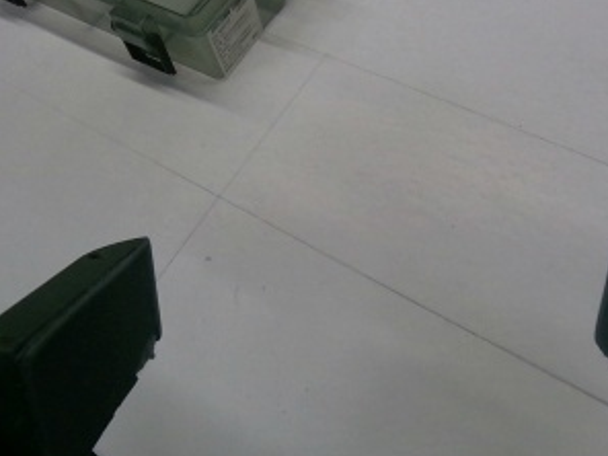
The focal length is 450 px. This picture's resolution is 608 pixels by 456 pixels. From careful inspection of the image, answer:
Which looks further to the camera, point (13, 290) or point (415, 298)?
point (13, 290)

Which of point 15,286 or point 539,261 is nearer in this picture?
point 539,261

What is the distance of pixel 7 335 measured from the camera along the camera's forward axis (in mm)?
60

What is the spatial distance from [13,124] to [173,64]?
0.091 m

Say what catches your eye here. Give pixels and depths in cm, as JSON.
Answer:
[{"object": "box", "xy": [173, 17], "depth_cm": 19.8}]

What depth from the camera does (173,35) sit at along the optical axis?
212 millimetres

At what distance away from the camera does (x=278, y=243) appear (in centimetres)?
19.1

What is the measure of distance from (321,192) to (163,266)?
0.075 m

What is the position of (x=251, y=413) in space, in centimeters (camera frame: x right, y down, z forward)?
(-1.9, 6.9, 16.6)

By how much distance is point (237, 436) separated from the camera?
16.4cm

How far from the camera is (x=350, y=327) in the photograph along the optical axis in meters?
0.173

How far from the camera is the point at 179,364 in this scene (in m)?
0.178

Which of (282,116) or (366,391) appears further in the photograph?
(282,116)

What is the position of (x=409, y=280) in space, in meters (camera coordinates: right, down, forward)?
(0.042, 0.021, 0.176)

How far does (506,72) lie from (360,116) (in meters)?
0.074

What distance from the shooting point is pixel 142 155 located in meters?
0.221

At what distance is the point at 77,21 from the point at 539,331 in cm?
29.1

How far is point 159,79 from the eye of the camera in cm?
23.9
